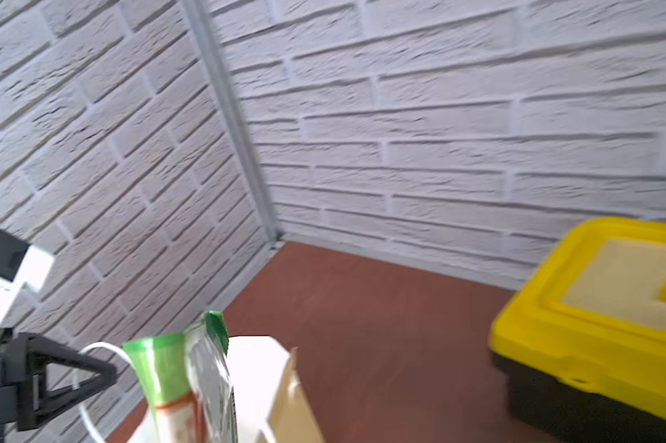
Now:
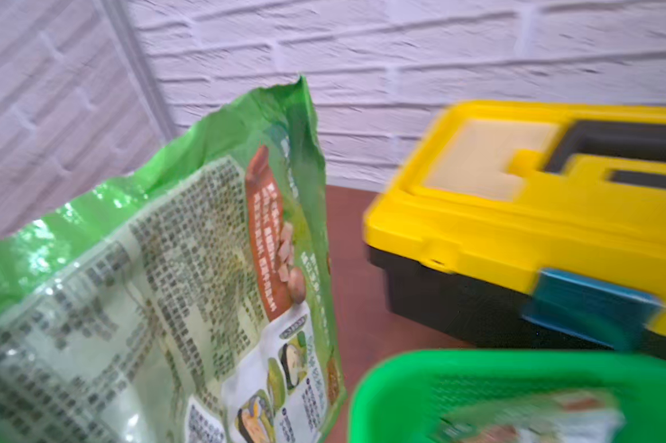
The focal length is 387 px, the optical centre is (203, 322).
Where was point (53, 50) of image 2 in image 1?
[175, 141]
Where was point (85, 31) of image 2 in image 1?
[203, 124]
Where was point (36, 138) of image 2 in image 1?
[152, 215]
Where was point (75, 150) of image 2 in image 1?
[182, 224]
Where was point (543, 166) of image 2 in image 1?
out of view
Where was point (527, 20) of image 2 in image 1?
out of view
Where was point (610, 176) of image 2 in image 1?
out of view
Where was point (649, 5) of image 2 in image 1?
out of view
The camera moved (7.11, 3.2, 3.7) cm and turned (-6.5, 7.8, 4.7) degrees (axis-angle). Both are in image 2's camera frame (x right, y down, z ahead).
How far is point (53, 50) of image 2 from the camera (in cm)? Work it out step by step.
In image 1: (175, 141)
Lens distortion: small, but non-square pixels can throw off triangulation
Estimated depth ≈ 65.3 cm
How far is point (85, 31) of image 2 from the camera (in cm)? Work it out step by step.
In image 1: (203, 124)
Lens distortion: small, but non-square pixels can throw off triangulation
Estimated depth ≈ 68.2 cm
